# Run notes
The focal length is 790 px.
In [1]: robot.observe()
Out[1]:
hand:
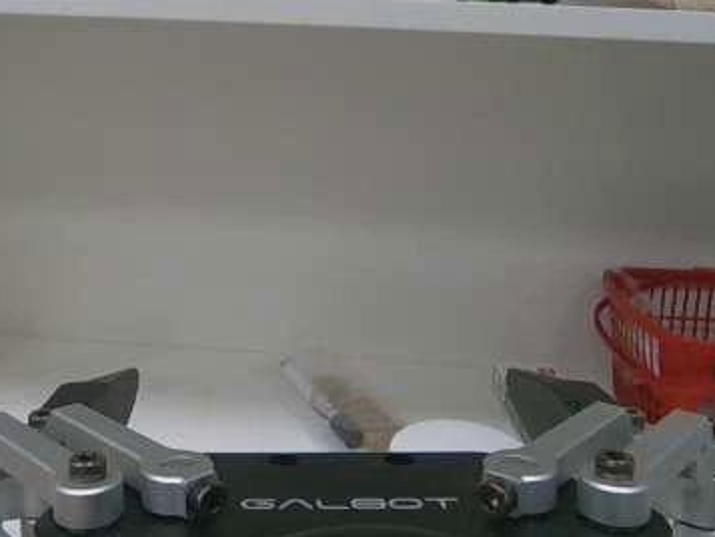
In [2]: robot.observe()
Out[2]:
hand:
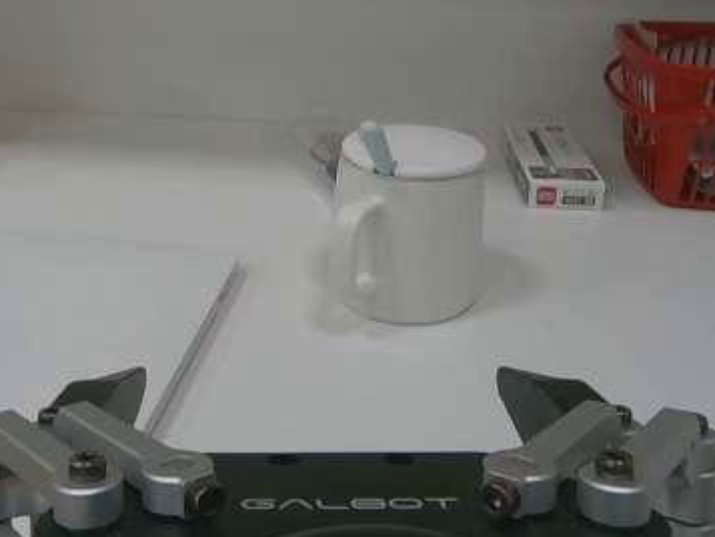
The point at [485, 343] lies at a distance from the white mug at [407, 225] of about 81 mm.
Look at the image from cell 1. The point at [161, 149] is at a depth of 730 mm.
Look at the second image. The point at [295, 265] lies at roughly 531 mm from the camera.
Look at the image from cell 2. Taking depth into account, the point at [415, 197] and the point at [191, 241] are 194 mm apart.
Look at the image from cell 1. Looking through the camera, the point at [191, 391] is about 711 mm away.
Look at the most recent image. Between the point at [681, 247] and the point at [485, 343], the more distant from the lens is the point at [681, 247].
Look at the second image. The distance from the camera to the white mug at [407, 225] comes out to 441 mm.
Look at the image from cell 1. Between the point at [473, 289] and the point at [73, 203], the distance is 398 mm.
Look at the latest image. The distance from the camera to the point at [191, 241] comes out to 556 mm.
